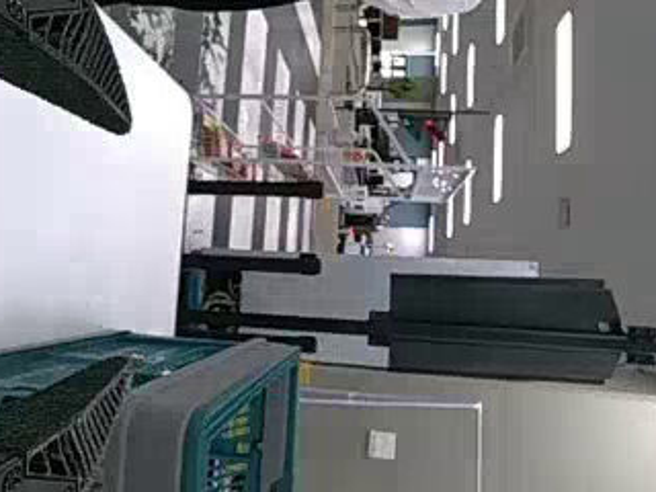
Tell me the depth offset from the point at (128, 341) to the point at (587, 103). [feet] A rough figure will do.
About 11 feet

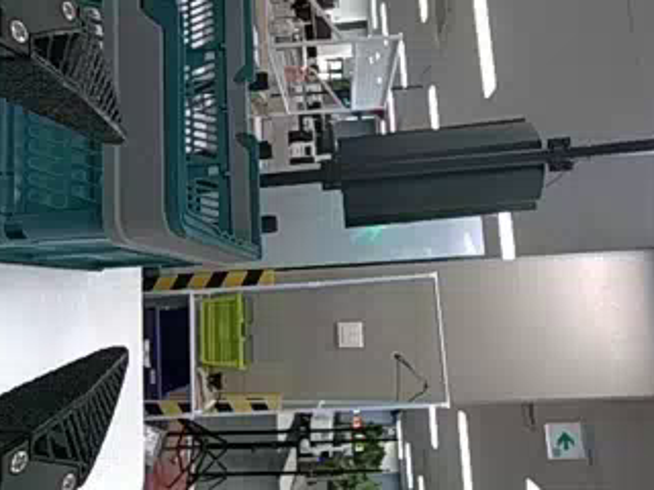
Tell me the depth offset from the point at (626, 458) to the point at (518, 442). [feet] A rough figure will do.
About 3 feet

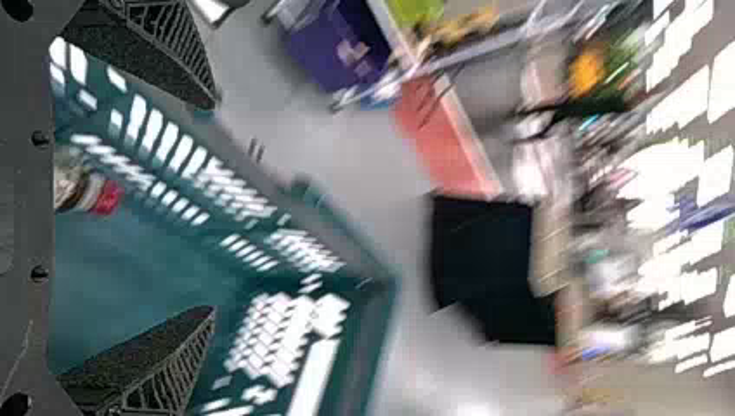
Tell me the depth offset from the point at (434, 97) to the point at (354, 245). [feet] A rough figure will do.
About -9 feet

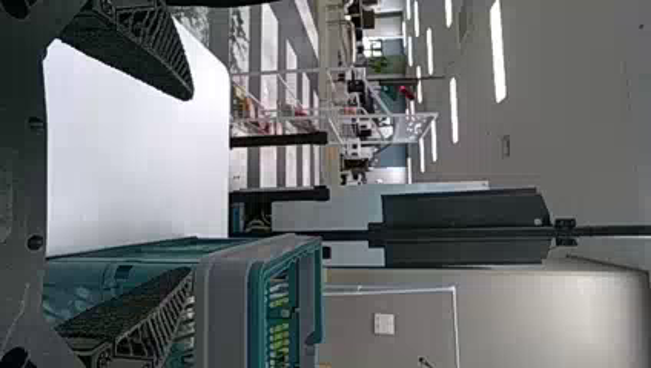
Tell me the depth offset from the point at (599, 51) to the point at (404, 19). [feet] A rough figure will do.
About 13 feet

